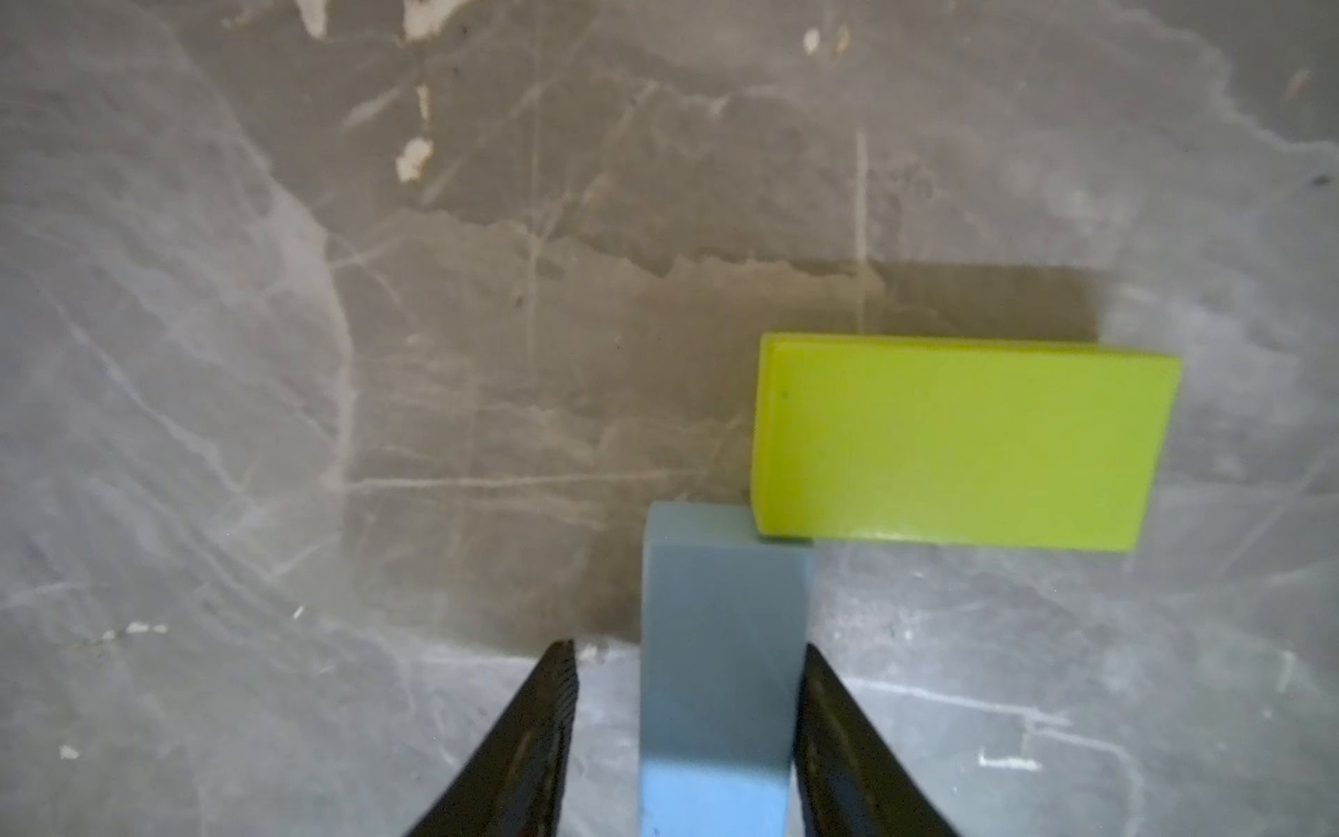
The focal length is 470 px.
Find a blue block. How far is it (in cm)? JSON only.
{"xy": [727, 582], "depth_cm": 7.9}
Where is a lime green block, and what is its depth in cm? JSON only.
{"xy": [992, 443], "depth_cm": 7.2}
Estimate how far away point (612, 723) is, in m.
0.10
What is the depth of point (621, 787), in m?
0.11
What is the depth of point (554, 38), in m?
0.08
